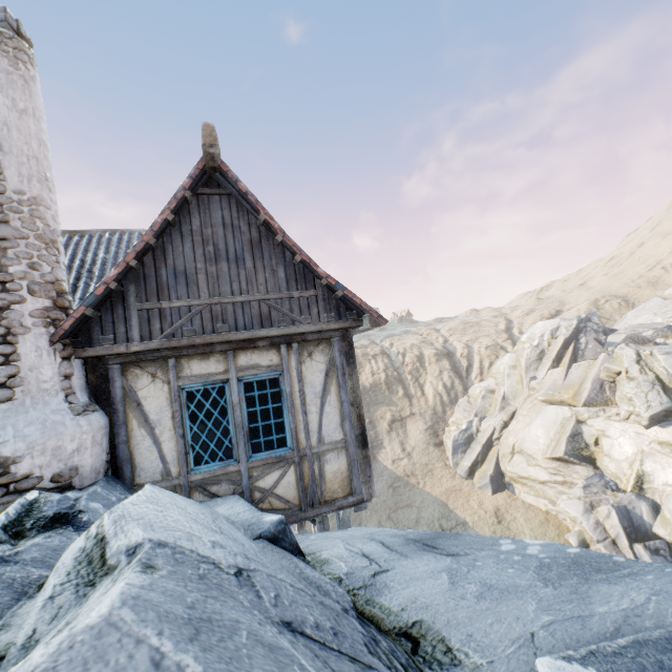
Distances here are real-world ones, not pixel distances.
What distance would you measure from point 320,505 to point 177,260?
4.55 metres

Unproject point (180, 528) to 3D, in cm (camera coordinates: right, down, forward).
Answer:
(-123, 153, 266)

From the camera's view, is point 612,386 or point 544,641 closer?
point 544,641

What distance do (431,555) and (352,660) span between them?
7.20 ft

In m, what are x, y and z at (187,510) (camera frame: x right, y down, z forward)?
(-1.42, 1.67, 3.20)

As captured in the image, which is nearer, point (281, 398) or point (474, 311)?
point (281, 398)

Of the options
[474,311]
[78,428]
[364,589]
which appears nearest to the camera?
[364,589]

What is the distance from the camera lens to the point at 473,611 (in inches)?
113

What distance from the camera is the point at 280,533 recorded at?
3730 mm

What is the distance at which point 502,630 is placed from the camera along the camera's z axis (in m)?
2.59

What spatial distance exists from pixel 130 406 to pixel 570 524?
23178 mm

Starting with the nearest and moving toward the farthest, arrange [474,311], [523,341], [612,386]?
[612,386] < [523,341] < [474,311]

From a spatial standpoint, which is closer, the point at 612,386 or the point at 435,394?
the point at 612,386

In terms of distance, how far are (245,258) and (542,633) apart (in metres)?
5.50

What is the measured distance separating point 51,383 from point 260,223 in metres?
3.64

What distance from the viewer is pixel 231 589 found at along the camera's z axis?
2.14 meters

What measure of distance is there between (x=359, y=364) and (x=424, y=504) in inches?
900

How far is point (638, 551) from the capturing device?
51.7ft

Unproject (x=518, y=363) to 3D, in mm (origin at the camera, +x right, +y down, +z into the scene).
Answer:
(16732, 2556, 30859)

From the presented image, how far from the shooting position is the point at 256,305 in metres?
5.48

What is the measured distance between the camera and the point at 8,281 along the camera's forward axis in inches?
165

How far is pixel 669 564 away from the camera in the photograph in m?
3.20

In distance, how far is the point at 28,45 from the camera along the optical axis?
16.2 ft
